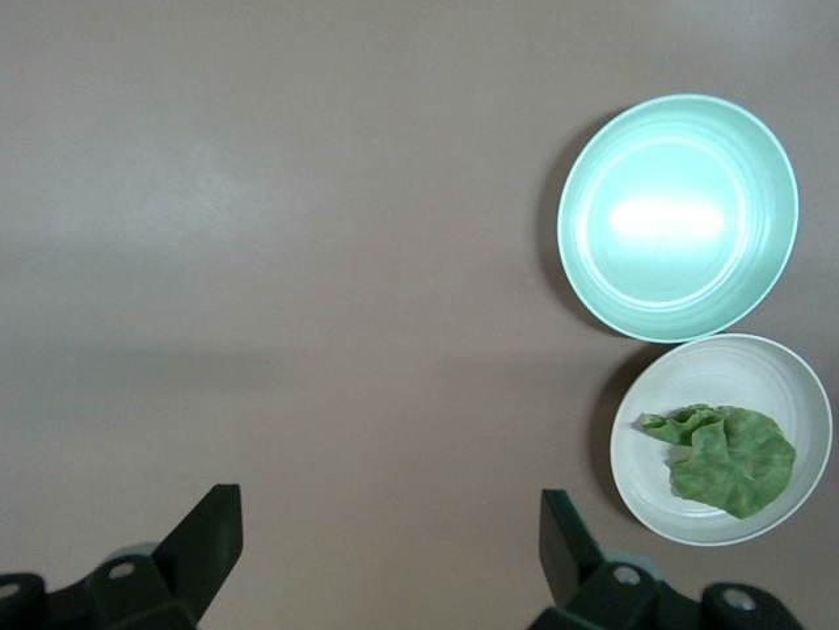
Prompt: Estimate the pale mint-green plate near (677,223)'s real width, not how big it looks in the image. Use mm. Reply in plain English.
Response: The physical width of the pale mint-green plate near (677,223) comes out to 197mm.

